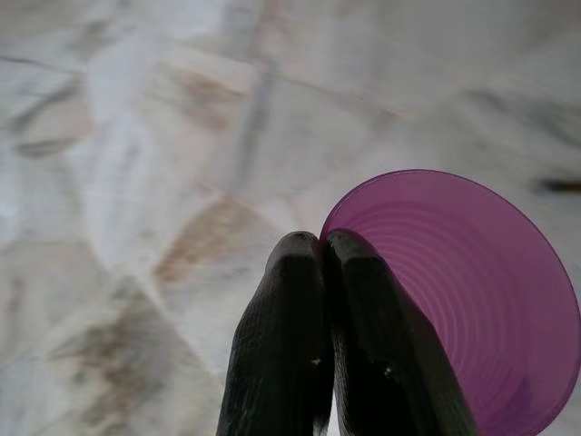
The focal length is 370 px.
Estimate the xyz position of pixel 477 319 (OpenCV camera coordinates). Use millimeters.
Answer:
(63, 34, 127)

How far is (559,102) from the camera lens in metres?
0.806

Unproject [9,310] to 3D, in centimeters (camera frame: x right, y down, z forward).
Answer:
(-80.4, 25.7, 103.5)

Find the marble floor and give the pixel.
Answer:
[137,137]

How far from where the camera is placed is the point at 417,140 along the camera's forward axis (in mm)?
806

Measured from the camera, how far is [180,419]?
793mm

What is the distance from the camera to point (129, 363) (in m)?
0.863

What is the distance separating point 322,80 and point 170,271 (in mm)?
584

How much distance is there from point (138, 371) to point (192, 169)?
0.497 m

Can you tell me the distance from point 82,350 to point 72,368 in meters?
0.050

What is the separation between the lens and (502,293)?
0.413 ft

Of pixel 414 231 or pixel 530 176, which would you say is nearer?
pixel 414 231

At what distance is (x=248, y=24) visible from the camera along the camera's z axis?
3.285 ft

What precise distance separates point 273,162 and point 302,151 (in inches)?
2.87

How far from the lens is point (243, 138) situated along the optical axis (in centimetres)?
90.8

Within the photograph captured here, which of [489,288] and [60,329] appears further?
[60,329]

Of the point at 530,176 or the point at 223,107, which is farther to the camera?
the point at 223,107

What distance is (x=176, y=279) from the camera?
87.1 centimetres

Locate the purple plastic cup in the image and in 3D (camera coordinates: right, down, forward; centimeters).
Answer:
[464, 300], at (6.0, 2.9, 13.0)
